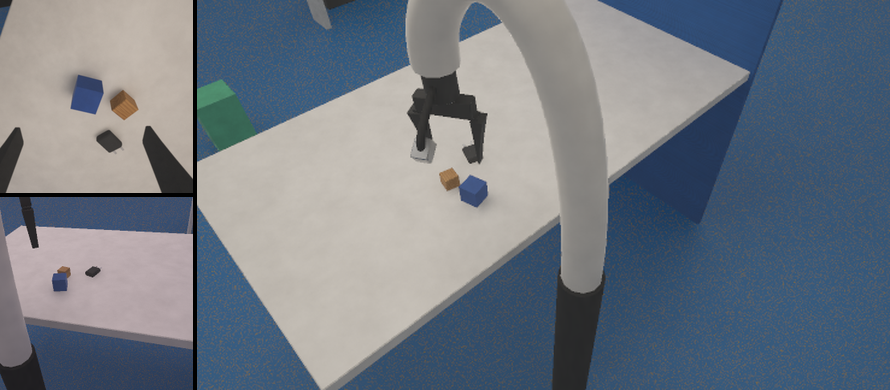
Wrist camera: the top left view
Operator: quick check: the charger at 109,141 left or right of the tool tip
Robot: right
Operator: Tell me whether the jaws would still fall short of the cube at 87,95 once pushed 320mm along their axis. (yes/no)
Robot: no
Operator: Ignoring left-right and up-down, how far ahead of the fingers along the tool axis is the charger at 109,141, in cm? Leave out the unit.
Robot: 15.4
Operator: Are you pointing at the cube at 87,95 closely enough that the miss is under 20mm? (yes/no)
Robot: no
